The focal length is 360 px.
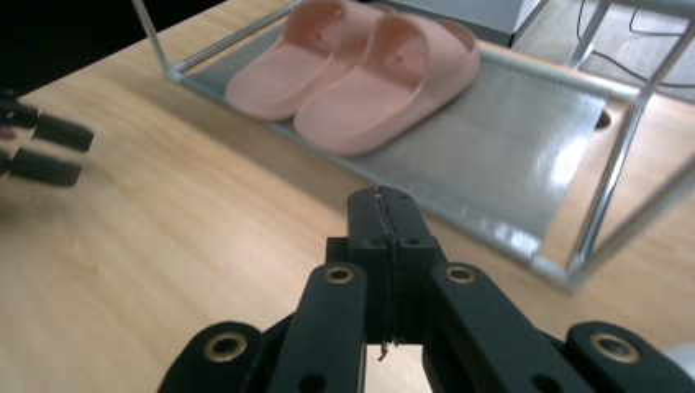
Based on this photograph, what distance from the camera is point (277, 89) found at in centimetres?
36.1

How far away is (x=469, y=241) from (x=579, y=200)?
110 mm

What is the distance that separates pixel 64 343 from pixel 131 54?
1.280ft

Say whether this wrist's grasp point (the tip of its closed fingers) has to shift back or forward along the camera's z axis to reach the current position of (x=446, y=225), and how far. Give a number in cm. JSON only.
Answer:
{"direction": "forward", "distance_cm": 18.4}

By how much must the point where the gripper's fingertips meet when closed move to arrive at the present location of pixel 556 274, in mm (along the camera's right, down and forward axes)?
(143, 50, 144)

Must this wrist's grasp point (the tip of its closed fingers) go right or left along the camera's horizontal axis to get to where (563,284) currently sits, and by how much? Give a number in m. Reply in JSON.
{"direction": "right", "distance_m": 0.148}

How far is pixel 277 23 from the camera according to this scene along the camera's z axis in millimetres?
517

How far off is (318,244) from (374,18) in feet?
0.84

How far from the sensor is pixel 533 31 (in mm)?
1727

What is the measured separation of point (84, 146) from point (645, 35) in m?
2.25

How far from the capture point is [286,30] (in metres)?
0.41

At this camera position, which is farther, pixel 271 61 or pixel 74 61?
pixel 74 61

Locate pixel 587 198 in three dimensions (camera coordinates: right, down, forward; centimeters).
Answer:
(20.9, 0.3, 30.7)

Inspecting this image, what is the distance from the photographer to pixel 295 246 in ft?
0.94

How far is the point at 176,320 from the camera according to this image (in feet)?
0.83

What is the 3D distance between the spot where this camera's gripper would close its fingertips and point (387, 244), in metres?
0.03

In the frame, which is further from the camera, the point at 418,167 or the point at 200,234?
the point at 418,167

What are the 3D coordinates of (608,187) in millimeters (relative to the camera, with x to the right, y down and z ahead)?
(227, -7, 307)

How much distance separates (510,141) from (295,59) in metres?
0.24

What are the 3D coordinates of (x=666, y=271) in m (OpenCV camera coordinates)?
(0.240, 0.056, 0.266)

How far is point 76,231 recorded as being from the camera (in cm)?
30.3

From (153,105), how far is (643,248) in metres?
0.50

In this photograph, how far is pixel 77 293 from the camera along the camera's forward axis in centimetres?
26.7

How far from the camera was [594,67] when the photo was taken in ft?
5.02

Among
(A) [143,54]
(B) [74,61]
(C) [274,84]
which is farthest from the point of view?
(B) [74,61]

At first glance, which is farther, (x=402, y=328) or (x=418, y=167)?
(x=418, y=167)

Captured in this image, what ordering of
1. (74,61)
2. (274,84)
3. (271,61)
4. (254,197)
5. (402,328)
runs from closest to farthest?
(402,328) → (254,197) → (274,84) → (271,61) → (74,61)
